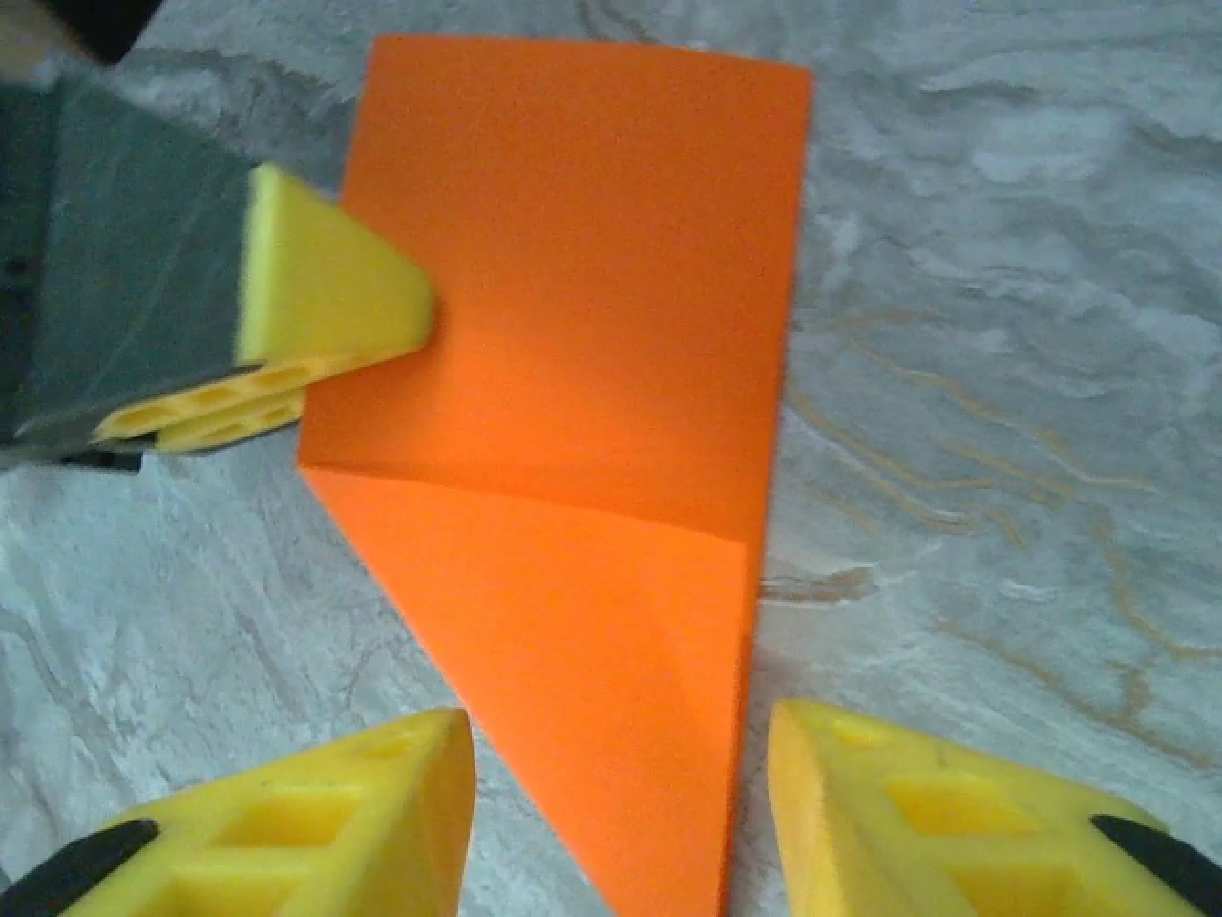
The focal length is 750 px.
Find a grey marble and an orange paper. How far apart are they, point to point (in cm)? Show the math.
Grey marble: at (995, 558), depth: about 13.0 cm
Orange paper: at (545, 478), depth: about 15.2 cm
Gap across the image: about 8.2 cm
Depth gap = 15.2 - 13.0 = 2.2 cm
Distance = sqrt(gap across the image^2 + depth gap^2) = sqrt(8.2^2 + 2.2^2) = 8.5 cm
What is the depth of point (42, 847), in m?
0.270
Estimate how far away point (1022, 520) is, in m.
0.129
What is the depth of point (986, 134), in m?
0.142
